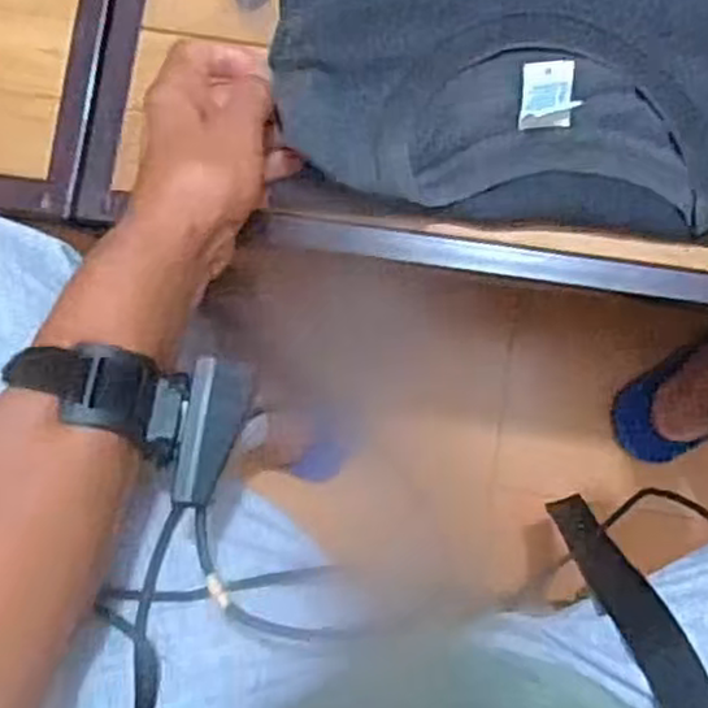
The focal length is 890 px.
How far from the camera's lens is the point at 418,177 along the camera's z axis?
502mm

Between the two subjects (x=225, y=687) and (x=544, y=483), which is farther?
(x=544, y=483)

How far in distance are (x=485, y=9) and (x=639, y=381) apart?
1.595ft

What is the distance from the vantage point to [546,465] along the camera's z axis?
900mm

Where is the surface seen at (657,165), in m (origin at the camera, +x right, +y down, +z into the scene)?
(0.179, -0.111, 0.502)

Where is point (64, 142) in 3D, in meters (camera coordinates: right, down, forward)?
(-0.170, -0.128, 0.555)

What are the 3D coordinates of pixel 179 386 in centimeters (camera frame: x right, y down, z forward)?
(-7.8, 1.4, 42.7)

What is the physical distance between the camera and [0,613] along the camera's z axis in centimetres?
36.0

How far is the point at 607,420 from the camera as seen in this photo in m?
0.900

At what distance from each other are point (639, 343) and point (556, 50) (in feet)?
1.479

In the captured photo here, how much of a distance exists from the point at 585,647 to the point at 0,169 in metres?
0.440

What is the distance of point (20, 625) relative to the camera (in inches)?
14.39

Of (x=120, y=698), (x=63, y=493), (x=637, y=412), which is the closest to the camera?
(x=63, y=493)

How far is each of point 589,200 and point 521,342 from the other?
0.395 metres

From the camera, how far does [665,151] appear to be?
50.1 cm

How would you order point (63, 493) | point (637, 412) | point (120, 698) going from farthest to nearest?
point (637, 412)
point (120, 698)
point (63, 493)

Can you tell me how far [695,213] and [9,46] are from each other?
1.388 feet

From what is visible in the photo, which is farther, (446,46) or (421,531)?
(421,531)

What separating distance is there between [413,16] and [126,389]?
26.4 cm

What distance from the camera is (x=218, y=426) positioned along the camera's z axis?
0.433 metres

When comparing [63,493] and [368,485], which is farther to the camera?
[368,485]

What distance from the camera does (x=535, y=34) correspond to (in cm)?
50.8

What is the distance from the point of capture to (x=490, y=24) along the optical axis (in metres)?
0.507
